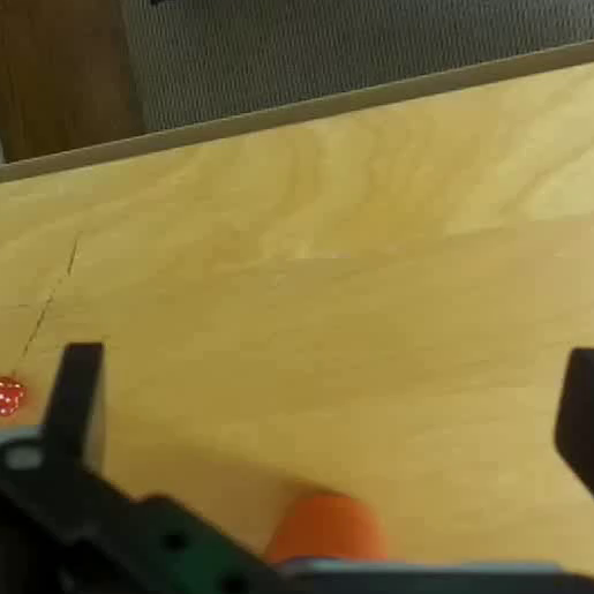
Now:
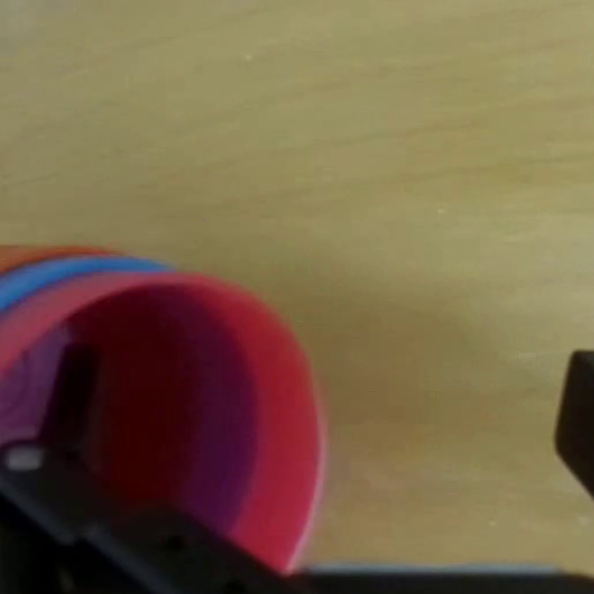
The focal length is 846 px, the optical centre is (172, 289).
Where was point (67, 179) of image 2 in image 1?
[175, 405]
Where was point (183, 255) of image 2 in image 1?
[258, 436]
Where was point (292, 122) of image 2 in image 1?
[301, 364]
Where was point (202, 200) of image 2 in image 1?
[261, 408]
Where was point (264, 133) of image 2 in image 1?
[287, 371]
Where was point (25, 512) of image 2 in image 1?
on the gripper
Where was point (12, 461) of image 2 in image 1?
on the gripper
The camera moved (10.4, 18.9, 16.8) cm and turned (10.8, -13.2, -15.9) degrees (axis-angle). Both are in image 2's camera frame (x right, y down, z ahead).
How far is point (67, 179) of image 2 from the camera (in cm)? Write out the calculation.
Match in image 1: (175, 405)
Lens distortion: small
Without the rotation = (175, 405) rotated by (-10.8, 13.2, 15.9) degrees = (318, 602)
Shift in y = 602 - 179 = 423 px
Pixels from centre = 602 - 289 = 313 px
Depth = (focal length · move down - pixels from centre · move ahead) / shift = (846 · 18.9 - 313 · 16.8) / 423 = (15989.4 - 5258.4) / 423 = 10731 / 423 = 25.4 cm
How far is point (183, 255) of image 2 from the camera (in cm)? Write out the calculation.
Match in image 1: (258, 436)
Lens distortion: small
Without the rotation = (258, 436) rotated by (-10.8, 13.2, 15.9) degrees = (399, 667)
Shift in y = 667 - 255 = 412 px
Pixels from centre = 667 - 289 = 378 px
Depth = (focal length · move down - pixels from centre · move ahead) / shift = (846 · 18.9 - 378 · 16.8) / 412 = (15989.4 - 6350.4) / 412 = 9639 / 412 = 23.4 cm
